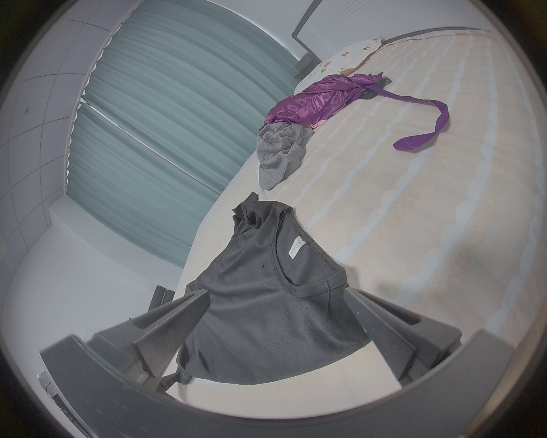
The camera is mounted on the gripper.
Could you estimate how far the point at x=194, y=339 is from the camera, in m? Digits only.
0.303

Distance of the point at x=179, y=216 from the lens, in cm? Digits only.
177.9

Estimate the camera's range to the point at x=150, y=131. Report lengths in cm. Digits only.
115.2

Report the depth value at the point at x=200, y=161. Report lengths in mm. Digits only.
1465

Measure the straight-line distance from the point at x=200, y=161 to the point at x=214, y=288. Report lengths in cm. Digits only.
152.0

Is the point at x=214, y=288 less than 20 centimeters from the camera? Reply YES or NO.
NO

